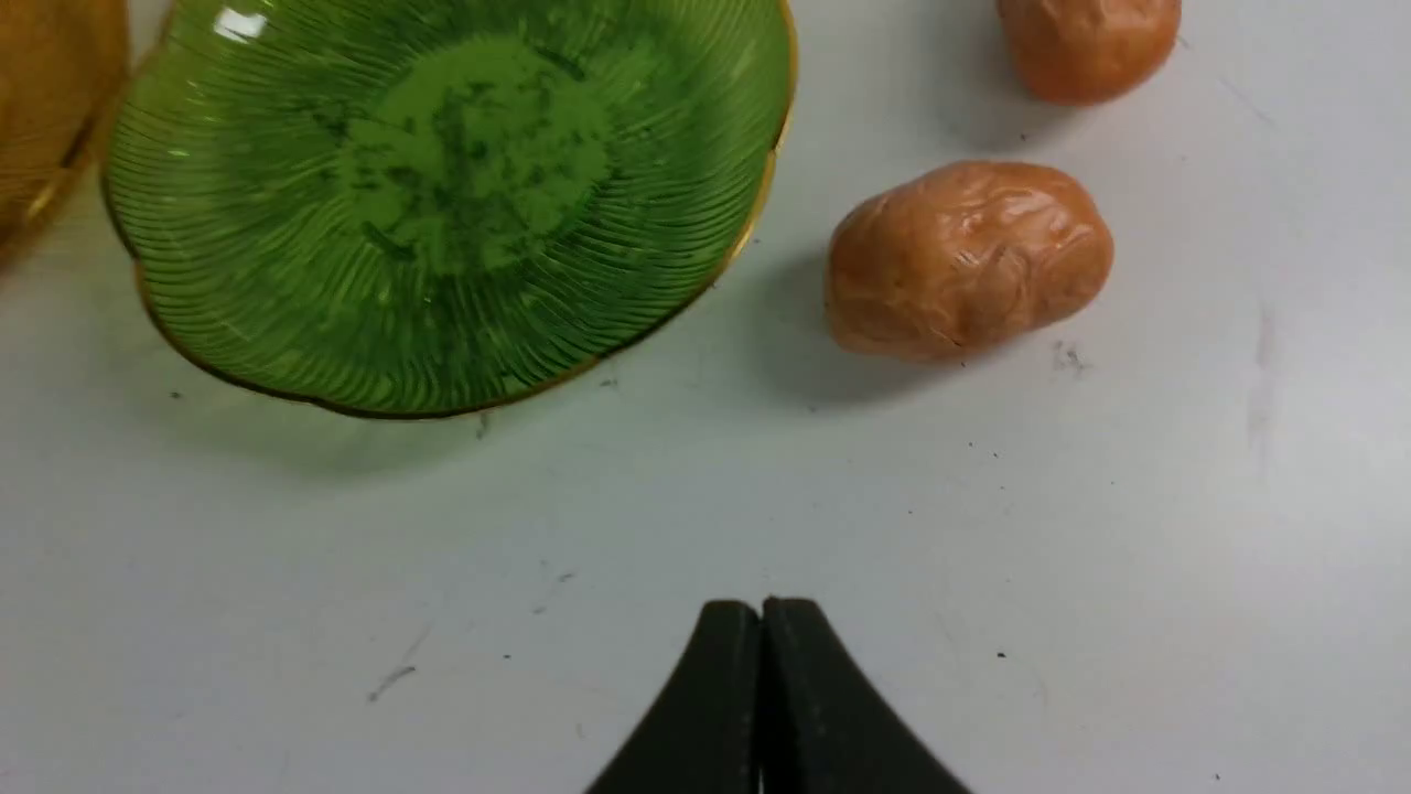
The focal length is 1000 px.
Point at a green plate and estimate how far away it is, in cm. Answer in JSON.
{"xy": [440, 200], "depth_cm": 39.2}
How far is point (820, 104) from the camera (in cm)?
39.9
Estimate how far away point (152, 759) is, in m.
0.33
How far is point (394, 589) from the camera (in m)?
0.34
